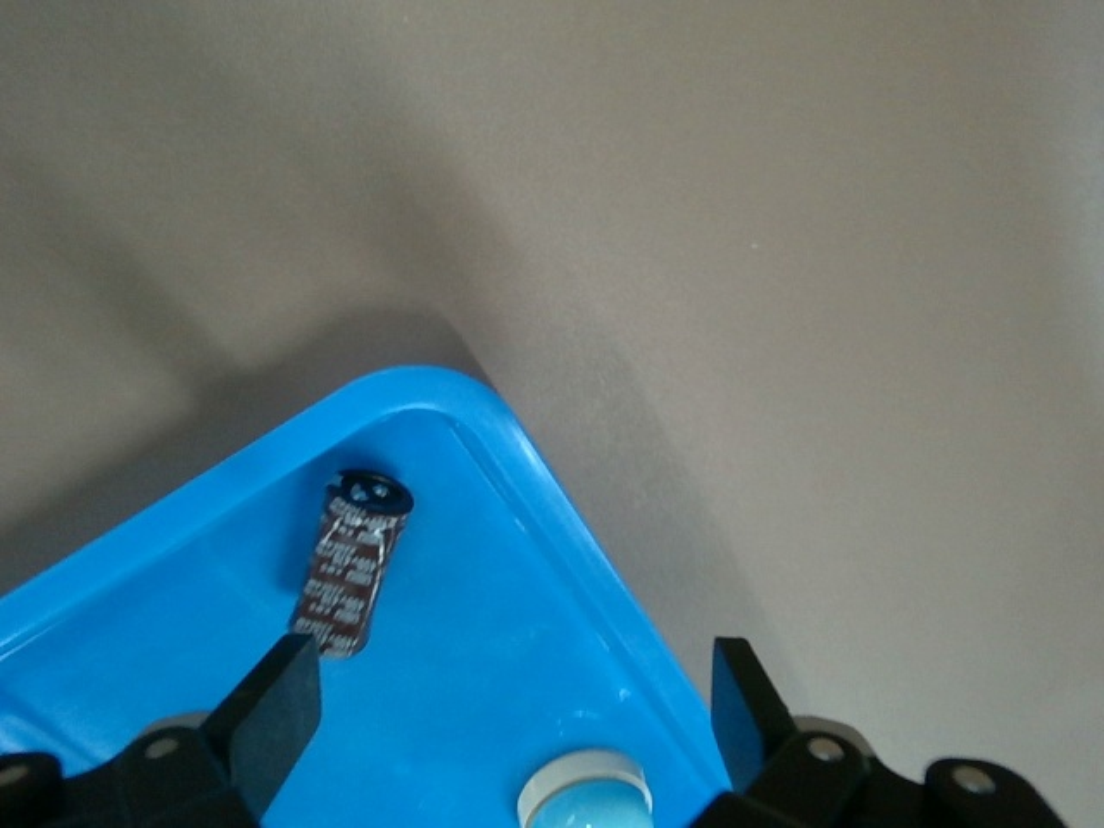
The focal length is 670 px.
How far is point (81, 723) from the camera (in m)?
0.253
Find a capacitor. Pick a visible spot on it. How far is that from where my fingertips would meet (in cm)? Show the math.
Where the fingertips would meet: at (515, 674), depth ~ 16.4 cm
Capacitor: at (352, 563), depth ~ 22.2 cm
Forward = object depth - fingertip depth = 22.2 - 16.4 = 5.8 cm
Right of the fingertips ~ -5.8 cm
Down from the fingertips ~ -1.5 cm
Straight-line distance = sqrt(forward**2 + right**2 + down**2) = sqrt(5.8**2 + (-5.8)**2 + (-1.5)**2) = 8.3 cm
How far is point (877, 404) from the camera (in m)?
0.276
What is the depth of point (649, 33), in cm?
20.6
